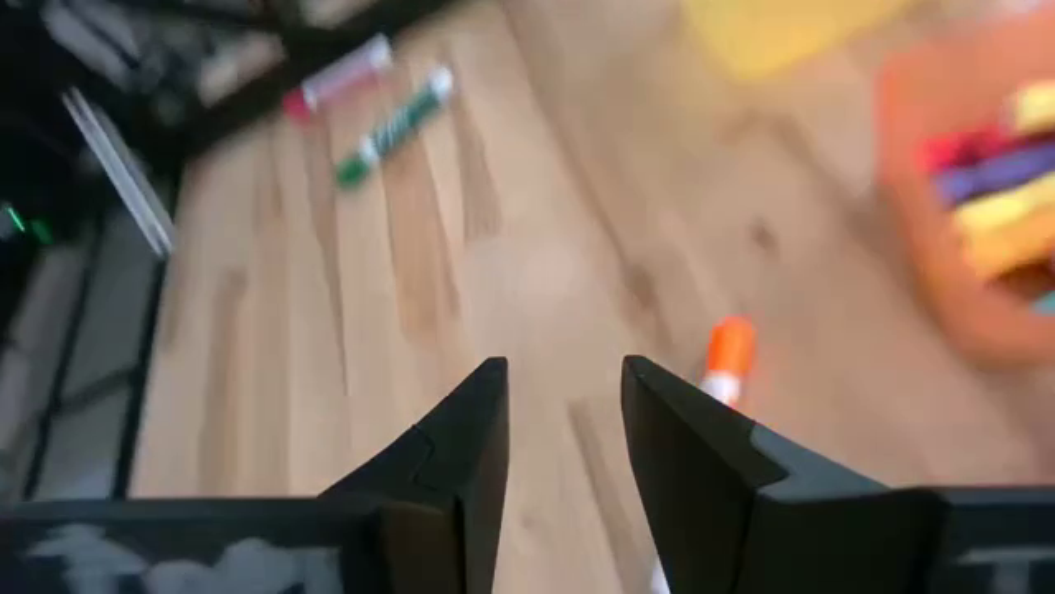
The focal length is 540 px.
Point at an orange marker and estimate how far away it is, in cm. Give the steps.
Pixel: (724, 357)
Edge pixels: (705, 356), (752, 364)
Span in pixels = √((752 − 705)² + (364 − 356)²) = 48 px
Real span ≈ 2.1 cm
Depth = focal length × real span / span in pixels = 540 × 2.1 / 48 = 23.6 cm
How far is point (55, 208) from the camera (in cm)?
62.2
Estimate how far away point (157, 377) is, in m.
0.423
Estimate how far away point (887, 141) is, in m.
0.223
